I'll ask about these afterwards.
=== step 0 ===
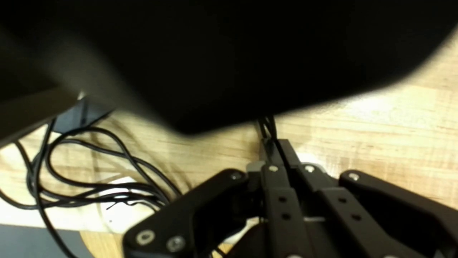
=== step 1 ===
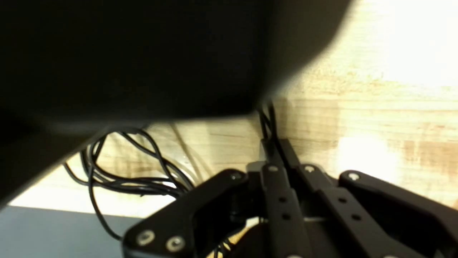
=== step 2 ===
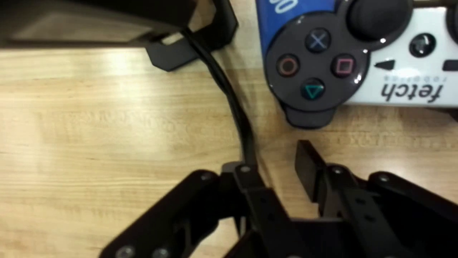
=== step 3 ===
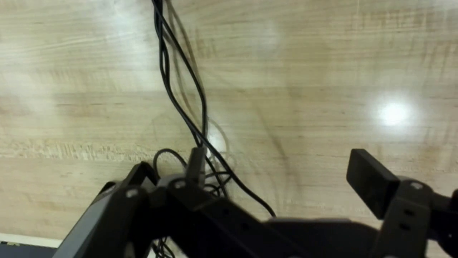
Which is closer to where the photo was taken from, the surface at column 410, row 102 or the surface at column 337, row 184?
The surface at column 410, row 102, I think.
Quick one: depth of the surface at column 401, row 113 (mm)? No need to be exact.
Somewhere near 213 millimeters.
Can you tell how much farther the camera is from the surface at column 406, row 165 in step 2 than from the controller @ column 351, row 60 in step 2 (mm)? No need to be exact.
Roughly 45 millimeters.
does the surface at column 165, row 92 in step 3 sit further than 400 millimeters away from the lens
no
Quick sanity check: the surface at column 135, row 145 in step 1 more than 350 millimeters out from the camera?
no
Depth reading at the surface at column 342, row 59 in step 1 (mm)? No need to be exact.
About 160 millimeters from the camera.
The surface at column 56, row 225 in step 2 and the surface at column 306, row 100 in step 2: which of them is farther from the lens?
Looks like the surface at column 56, row 225 in step 2.
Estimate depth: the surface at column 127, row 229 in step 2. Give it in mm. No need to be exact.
87 millimeters.
